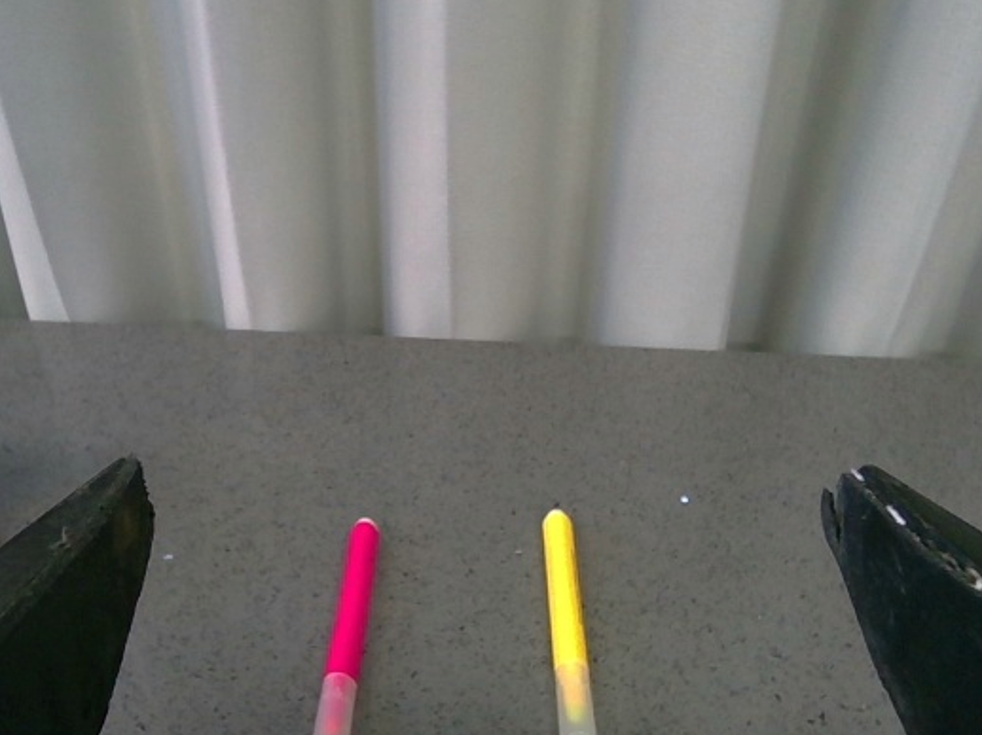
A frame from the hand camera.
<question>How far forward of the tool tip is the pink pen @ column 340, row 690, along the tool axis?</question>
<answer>12.9 centimeters ahead.</answer>
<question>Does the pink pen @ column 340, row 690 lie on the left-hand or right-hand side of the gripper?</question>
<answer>Left.</answer>
